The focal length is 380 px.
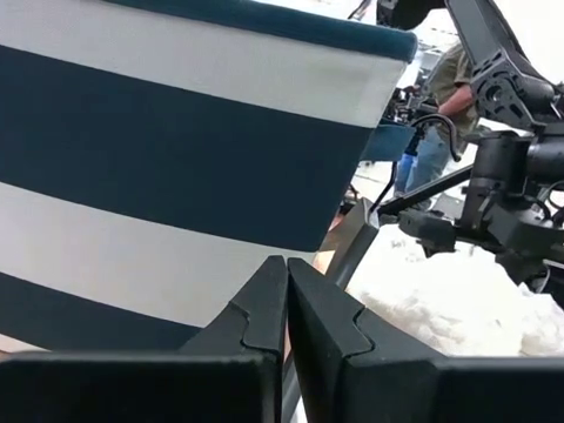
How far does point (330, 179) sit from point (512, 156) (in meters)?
0.341

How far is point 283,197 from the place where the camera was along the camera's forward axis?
18.6 centimetres

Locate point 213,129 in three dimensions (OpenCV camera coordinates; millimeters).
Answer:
(-31, -36, 167)

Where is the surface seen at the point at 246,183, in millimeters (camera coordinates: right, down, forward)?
(-18, -13, 182)

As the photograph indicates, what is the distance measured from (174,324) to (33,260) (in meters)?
0.093

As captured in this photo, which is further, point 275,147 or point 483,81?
point 483,81

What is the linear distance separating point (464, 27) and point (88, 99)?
483 millimetres

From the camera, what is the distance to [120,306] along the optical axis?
0.230 meters

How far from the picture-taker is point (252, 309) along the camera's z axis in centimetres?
7.2

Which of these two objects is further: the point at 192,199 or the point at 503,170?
the point at 503,170

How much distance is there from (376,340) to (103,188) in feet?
0.535

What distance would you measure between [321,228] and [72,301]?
0.542 ft

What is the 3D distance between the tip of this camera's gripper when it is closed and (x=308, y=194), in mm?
81

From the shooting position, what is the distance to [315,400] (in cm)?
7.7

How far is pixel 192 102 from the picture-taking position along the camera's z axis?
0.161m

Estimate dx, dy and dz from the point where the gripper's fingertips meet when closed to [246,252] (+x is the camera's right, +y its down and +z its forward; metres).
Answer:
(-0.021, 0.002, 0.093)

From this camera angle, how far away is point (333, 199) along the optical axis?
18.7cm

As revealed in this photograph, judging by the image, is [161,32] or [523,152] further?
[523,152]

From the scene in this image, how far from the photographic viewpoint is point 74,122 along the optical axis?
16.5 centimetres

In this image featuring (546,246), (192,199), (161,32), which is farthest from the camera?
(546,246)

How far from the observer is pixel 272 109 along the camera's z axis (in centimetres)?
16.4

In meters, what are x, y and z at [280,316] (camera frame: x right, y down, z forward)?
(0.000, 0.020, 0.071)

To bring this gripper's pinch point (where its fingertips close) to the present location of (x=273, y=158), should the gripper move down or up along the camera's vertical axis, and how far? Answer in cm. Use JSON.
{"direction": "up", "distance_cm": 4.5}

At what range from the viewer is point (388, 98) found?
169 mm

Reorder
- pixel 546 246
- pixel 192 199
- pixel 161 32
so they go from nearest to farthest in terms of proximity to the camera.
pixel 161 32
pixel 192 199
pixel 546 246

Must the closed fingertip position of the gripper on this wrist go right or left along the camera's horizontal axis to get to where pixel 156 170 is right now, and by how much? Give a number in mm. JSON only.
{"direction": "left", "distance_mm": 61}

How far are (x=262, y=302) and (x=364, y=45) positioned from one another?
12.1 centimetres
